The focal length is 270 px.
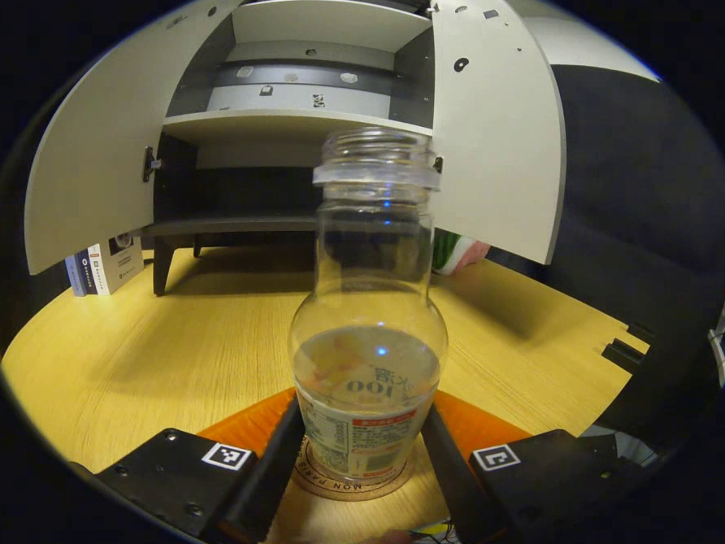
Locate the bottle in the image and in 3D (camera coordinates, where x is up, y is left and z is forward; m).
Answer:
(369, 341), at (-0.025, -0.002, 0.079)

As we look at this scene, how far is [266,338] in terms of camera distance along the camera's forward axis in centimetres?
28.4

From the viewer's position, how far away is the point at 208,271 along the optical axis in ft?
1.53

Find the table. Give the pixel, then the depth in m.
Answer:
[186, 357], 0.224 m

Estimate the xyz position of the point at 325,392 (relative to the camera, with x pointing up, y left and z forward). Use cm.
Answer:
(-4.7, 1.3, 8.0)

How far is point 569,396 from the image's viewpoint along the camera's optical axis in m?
0.19

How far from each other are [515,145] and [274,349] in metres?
0.39

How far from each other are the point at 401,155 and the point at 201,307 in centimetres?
37.2

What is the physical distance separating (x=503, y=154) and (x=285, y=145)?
468 mm

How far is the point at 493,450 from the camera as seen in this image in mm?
61

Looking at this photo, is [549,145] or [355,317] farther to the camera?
[549,145]

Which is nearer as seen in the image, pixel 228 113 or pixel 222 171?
pixel 228 113

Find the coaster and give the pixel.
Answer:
[356,489]

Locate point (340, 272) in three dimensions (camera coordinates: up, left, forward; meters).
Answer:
(0.000, 0.007, 0.082)

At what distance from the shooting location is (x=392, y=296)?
82 mm

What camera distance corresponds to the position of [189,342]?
0.25 meters

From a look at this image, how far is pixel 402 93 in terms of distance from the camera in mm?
508

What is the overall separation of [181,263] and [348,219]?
0.58 meters

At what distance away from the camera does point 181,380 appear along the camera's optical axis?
0.620ft

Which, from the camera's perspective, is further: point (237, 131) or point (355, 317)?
point (237, 131)
